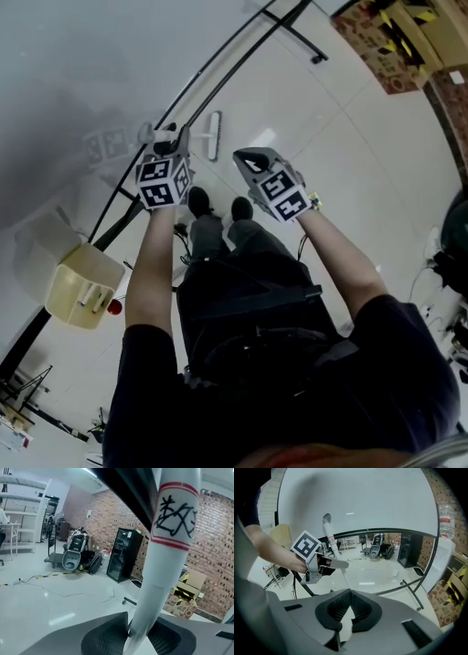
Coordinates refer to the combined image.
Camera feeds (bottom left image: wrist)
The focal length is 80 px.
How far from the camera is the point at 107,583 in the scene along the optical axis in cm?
149.7

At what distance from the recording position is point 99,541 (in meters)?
2.591

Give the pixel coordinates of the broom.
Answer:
[174, 525]

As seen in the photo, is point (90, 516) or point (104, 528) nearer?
point (104, 528)

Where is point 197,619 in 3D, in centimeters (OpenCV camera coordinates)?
(134.6, 101.5, 77.3)

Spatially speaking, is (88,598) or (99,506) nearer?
(88,598)

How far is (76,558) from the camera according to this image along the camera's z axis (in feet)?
4.971

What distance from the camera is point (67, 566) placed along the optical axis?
1.380m

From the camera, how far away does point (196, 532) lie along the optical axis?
0.992 meters

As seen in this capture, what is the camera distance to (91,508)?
9.626ft

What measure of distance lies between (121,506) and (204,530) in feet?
6.663

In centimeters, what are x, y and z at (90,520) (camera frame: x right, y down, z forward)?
(-104.7, -152.7, 296.7)

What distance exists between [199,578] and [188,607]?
45.8 centimetres

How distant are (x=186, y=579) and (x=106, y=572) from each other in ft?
5.068

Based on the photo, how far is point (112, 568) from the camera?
1.704 m

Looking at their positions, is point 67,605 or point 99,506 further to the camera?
point 99,506

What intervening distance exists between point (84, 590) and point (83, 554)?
3.030 ft

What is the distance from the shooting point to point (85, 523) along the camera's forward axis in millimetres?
3153
